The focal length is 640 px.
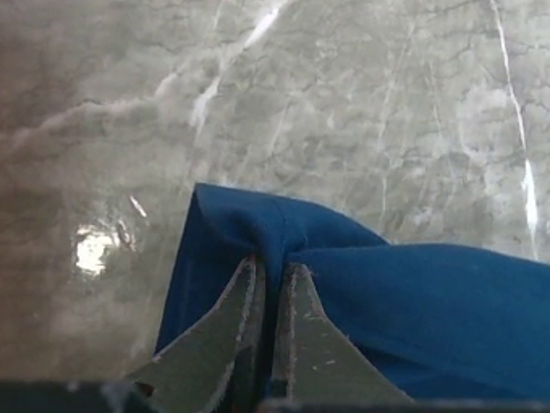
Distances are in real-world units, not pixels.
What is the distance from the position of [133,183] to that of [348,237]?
81 mm

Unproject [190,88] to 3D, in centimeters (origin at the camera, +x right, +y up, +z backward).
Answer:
(-3.2, 4.5, -24.2)

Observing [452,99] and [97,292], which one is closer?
[97,292]

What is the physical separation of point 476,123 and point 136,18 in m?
0.144

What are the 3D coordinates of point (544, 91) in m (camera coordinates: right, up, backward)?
(0.119, 0.051, -0.273)

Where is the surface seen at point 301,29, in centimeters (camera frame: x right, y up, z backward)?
(1.1, 7.1, -25.3)

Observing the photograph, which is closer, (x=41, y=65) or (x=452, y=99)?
(x=41, y=65)

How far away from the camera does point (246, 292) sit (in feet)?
0.396

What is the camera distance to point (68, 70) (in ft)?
0.768

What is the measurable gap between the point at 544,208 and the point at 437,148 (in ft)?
0.181

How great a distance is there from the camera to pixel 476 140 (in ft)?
0.866

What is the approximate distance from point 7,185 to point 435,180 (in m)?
0.164

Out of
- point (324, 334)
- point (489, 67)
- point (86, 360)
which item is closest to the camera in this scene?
point (324, 334)

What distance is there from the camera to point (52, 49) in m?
0.233

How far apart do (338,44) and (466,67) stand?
5.7cm

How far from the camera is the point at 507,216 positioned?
264 millimetres

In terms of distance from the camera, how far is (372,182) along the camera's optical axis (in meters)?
0.253

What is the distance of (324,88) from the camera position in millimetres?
253

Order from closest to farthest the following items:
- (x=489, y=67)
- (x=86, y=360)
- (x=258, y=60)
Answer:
(x=86, y=360) < (x=258, y=60) < (x=489, y=67)

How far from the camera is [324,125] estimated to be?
0.825ft

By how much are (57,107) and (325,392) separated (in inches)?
7.34

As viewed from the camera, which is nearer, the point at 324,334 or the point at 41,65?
the point at 324,334

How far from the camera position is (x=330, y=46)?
25.5cm
